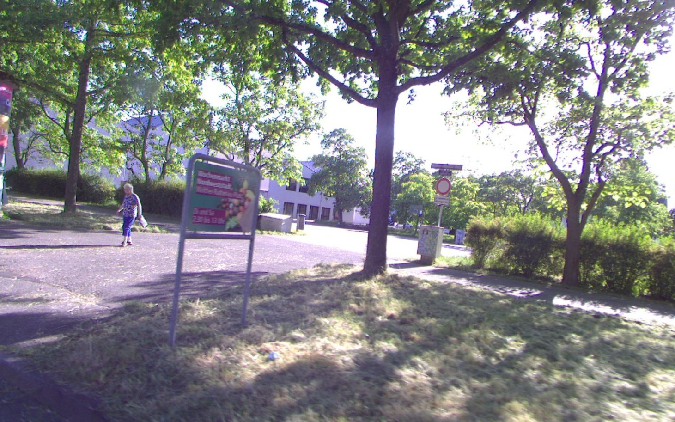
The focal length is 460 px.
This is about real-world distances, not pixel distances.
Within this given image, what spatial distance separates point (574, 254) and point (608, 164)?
10.3 feet

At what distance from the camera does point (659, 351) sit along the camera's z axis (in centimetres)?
596

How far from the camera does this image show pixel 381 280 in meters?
9.04

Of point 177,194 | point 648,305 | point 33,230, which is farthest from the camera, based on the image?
point 177,194

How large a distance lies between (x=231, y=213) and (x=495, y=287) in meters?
9.25

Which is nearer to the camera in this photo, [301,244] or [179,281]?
[179,281]

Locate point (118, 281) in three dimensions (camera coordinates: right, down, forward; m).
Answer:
(-3.62, 1.12, 7.53)

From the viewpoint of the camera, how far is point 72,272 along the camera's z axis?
794cm

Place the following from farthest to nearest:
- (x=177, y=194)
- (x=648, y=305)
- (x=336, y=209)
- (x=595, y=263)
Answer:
(x=336, y=209), (x=177, y=194), (x=595, y=263), (x=648, y=305)

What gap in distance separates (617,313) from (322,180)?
5248cm

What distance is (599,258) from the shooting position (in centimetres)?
1392

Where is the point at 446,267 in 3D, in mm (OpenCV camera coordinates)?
(3620, 1804, 15047)

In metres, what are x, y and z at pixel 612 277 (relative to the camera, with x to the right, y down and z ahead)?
(8.25, 1.93, 13.54)

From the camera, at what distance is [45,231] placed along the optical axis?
502 inches

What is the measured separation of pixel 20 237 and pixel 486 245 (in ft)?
44.7

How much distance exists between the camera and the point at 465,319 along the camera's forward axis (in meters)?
6.63

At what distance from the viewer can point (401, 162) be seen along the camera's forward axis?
7185cm

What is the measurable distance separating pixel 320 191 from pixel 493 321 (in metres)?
53.7

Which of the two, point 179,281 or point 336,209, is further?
point 336,209

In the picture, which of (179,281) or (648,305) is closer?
(179,281)

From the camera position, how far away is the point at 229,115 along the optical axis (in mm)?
21719

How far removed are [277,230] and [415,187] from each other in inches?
1653

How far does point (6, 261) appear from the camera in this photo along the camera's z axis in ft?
27.2
